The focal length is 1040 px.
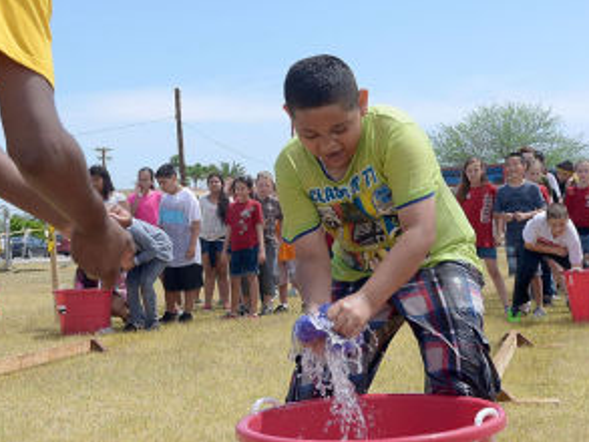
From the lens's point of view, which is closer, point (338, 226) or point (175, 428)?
point (338, 226)

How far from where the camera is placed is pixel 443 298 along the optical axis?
3.37 m

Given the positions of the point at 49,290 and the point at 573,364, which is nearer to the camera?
the point at 573,364

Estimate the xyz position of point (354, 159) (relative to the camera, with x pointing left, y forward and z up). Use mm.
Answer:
(-196, 3447, 201)

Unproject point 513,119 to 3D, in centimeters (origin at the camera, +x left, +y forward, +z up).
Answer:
(-1665, 8075, 773)

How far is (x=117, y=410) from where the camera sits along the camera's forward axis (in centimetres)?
632

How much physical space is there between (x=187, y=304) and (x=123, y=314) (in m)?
0.99

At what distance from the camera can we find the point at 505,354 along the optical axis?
7.78m

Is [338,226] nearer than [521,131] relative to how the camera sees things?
Yes

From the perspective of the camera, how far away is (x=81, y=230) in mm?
2182

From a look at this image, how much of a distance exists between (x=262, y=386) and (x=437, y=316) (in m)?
3.80

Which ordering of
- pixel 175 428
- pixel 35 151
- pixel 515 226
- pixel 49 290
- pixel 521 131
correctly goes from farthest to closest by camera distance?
pixel 521 131
pixel 49 290
pixel 515 226
pixel 175 428
pixel 35 151

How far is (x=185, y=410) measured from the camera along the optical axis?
6173 millimetres

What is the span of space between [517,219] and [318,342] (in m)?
9.54

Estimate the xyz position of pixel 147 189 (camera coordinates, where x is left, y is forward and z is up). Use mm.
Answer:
(1947, 13755, 411)

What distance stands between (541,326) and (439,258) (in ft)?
24.3

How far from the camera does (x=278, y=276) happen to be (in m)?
14.5

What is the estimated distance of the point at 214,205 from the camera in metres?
13.4

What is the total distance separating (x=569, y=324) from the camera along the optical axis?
10575mm

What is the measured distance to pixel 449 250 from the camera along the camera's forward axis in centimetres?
348

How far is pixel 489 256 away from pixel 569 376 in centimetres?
580

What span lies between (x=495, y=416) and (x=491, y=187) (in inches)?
389

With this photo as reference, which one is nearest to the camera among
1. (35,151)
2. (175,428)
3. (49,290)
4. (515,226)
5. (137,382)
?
(35,151)
